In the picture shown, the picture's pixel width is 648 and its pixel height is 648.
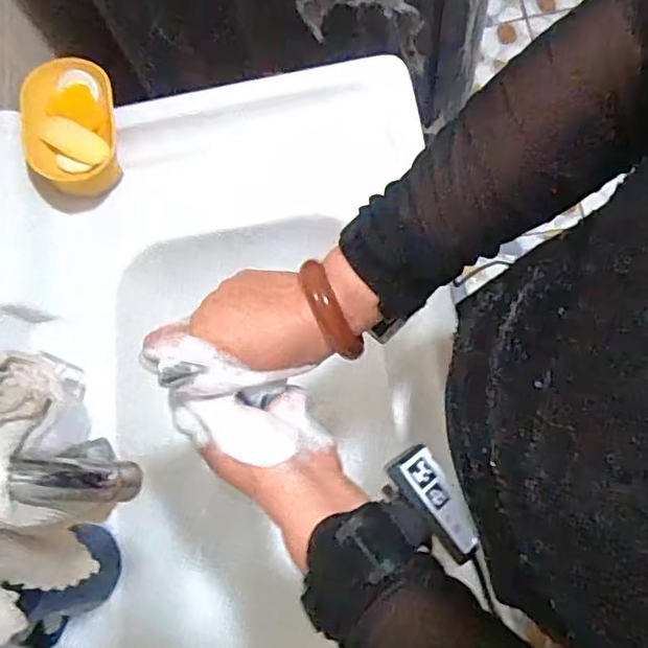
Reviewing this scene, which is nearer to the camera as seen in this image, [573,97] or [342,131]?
[573,97]

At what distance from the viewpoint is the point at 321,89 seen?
63.3cm

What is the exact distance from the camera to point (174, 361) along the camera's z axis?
0.365 metres

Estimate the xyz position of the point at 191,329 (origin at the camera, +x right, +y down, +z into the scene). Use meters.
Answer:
(-0.082, 0.004, 0.371)

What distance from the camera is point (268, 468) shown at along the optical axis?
353mm

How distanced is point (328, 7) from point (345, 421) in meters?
0.518

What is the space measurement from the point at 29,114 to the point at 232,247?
0.254 meters

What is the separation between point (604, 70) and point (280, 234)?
1.312 feet

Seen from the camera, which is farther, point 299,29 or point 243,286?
point 299,29

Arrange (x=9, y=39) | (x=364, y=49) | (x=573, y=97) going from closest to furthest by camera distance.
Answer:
1. (x=573, y=97)
2. (x=9, y=39)
3. (x=364, y=49)

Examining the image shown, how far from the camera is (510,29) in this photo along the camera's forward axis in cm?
156.9

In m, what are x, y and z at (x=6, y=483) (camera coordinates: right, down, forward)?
(-0.146, 0.074, 0.277)

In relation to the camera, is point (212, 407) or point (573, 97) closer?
point (573, 97)

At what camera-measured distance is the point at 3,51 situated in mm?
715

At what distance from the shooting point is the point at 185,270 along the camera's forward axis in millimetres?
637

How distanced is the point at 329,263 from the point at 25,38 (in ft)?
2.119

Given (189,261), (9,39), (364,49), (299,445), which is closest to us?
(299,445)

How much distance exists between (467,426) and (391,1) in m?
0.593

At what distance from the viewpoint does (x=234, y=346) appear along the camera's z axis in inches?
14.27

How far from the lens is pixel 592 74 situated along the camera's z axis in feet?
0.942

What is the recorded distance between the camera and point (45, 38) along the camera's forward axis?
2.637ft

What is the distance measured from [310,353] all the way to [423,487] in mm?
105

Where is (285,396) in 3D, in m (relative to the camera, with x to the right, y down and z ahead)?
(-0.025, 0.048, 0.398)
